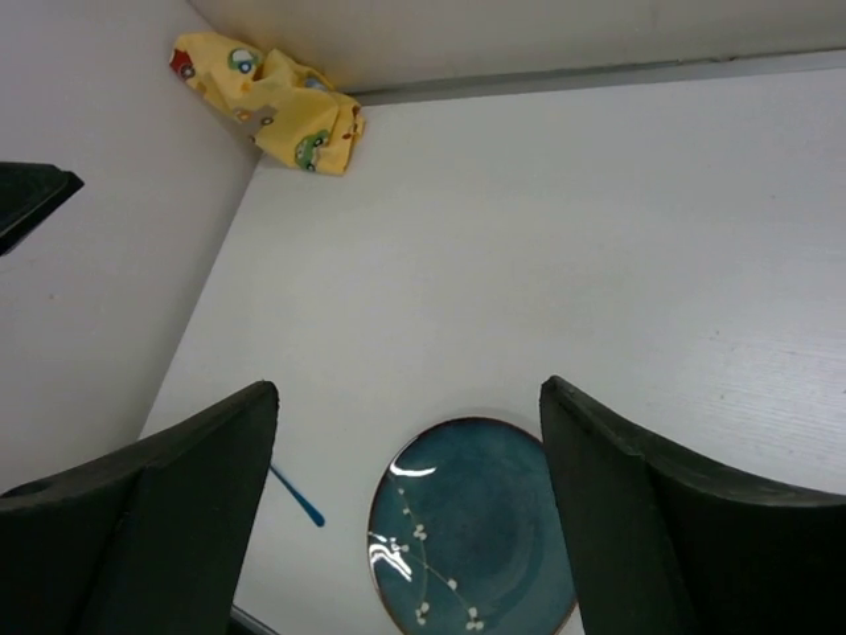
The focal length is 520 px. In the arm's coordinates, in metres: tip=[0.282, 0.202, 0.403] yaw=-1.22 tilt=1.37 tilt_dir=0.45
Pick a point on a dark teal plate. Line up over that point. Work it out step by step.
Dark teal plate: at (465, 541)
Where the gripper would land: (617, 521)
Offset right in the picture ≈ -0.138 m
Offset up in the picture ≈ -0.009 m
Picture right, in the arm's axes = (cos(yaw), sin(yaw)) = (cos(-1.22), sin(-1.22)) = (0.344, -0.939)
Picture up, in the arm's axes = (-sin(yaw), cos(yaw)) = (0.939, 0.344)
Move = offset right × picture right + offset up × picture up = -0.138 × (0.344, -0.939) + (-0.009) × (0.939, 0.344) = (-0.056, 0.126) m
Goal = tip + move = (0.282, 0.202) + (-0.056, 0.126) = (0.226, 0.328) m
Length of the move = √((-0.056)² + 0.126²) = 0.138 m
Lined up already (within 0.02 m)? 0.138 ≥ 0.02, so no
